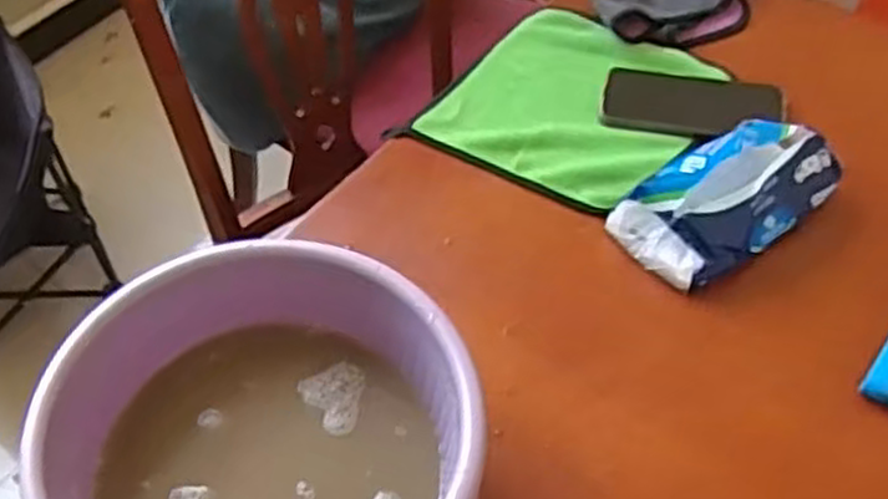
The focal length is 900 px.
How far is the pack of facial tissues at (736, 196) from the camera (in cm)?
73.6
